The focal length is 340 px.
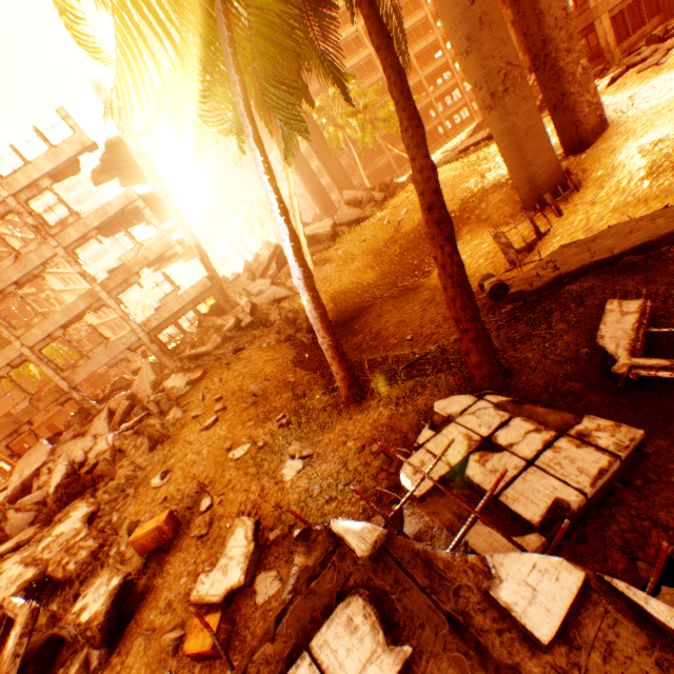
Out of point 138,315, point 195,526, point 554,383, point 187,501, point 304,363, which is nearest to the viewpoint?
point 554,383

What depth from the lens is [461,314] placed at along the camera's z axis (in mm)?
5117

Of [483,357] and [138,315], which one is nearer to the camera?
[483,357]

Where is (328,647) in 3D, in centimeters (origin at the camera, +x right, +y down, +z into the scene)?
(-6, 218, 237)

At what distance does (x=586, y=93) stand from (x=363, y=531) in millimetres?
17888

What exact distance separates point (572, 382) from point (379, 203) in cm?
2184

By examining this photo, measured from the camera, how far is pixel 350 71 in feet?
144

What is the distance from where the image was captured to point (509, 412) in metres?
4.37

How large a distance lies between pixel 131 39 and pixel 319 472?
20.4ft

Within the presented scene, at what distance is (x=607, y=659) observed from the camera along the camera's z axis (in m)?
2.02

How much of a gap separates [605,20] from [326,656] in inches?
1189

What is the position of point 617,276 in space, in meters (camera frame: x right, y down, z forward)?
(5.39, -1.16, 6.47)

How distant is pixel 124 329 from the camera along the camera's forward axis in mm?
57531

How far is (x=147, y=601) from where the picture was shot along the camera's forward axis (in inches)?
211

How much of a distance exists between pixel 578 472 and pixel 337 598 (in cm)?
255

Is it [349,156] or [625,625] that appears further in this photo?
[349,156]

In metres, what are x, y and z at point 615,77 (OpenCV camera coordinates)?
(13.35, -12.45, 16.16)

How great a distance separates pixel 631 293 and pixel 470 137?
1044 inches

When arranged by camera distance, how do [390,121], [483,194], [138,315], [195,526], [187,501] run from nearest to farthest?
[195,526] < [187,501] < [483,194] < [390,121] < [138,315]

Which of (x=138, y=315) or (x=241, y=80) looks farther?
(x=138, y=315)

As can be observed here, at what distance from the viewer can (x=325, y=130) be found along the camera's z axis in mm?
34312

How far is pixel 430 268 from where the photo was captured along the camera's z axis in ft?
54.3

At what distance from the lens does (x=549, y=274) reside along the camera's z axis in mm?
7594
